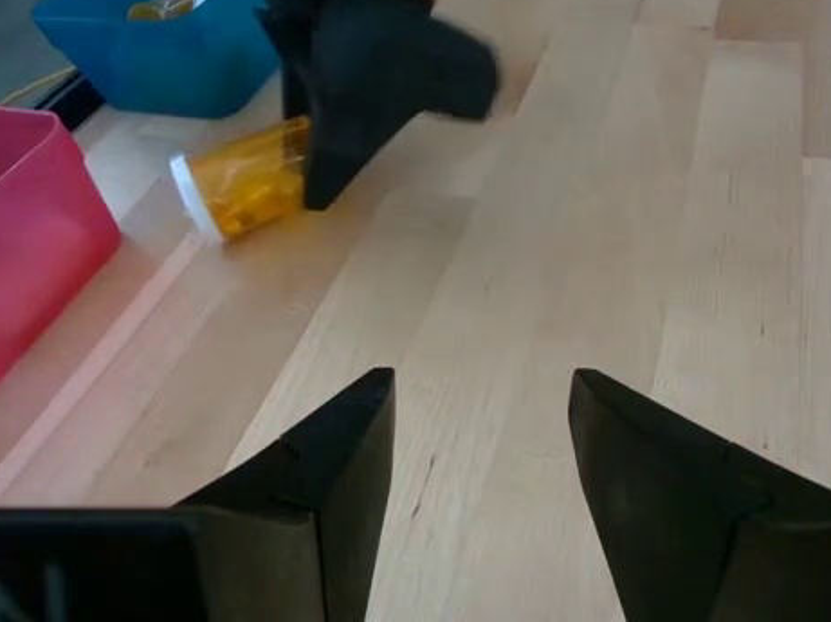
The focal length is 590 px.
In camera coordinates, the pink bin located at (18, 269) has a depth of 25.8 cm.
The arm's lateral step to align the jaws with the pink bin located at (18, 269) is 19.4 cm left.
